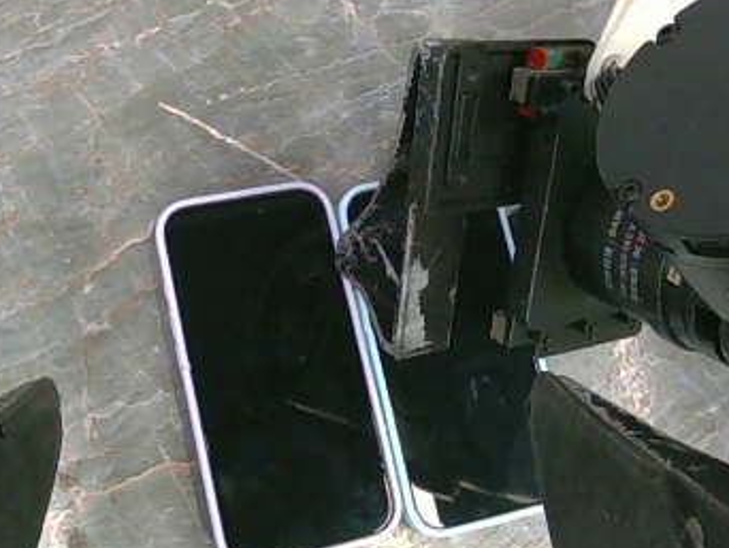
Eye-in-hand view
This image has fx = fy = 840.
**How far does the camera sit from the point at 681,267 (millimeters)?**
Roughly 165 mm.

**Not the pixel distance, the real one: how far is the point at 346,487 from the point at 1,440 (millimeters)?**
Roughly 229 mm.

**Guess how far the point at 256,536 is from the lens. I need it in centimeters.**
Roughly 31.9 cm.

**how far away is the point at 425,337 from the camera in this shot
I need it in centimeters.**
Roughly 27.7 cm.

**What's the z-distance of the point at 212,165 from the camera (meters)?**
Roughly 0.358 m.

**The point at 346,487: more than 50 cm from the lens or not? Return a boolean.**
False

